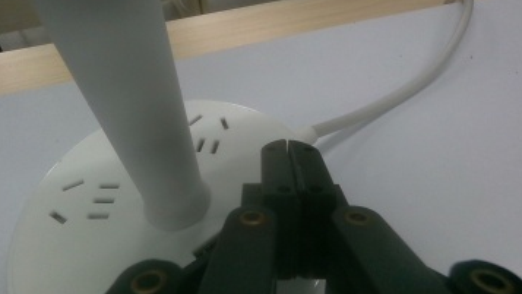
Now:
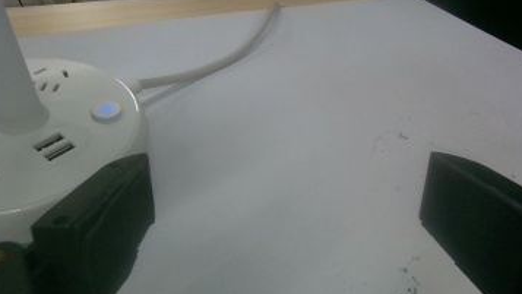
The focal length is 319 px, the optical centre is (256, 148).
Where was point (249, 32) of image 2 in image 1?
[434, 40]
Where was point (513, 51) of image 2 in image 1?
out of view
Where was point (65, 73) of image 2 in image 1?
[224, 123]
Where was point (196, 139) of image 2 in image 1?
[392, 219]
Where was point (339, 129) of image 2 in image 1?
out of view
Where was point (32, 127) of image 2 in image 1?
[192, 219]
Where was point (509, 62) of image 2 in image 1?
out of view
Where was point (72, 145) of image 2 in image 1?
hidden
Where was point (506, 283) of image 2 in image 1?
on the gripper
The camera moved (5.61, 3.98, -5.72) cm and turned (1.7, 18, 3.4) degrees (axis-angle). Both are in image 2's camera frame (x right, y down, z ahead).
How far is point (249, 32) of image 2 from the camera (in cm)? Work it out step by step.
In image 1: (434, 40)
Lens distortion: small
Without the rotation = (434, 40) rotated by (-1.7, -18, -3.4) degrees = (313, 55)
Disparity in x = 313 - 249 = 64 px
Pixels from centre = 313 - 256 = 57 px
Depth = (focal length * move right - pixels from centre * move ahead) / disparity = (319 * 5.61 - 57 * (-5.72)) / 64 = (1789.59 - (-326.04)) / 64 = 2115.63 / 64 = 33.1 cm
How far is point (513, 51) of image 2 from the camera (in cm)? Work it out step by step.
In image 1: out of view, so can't triangulate
Depth by eye: about 42.3 cm
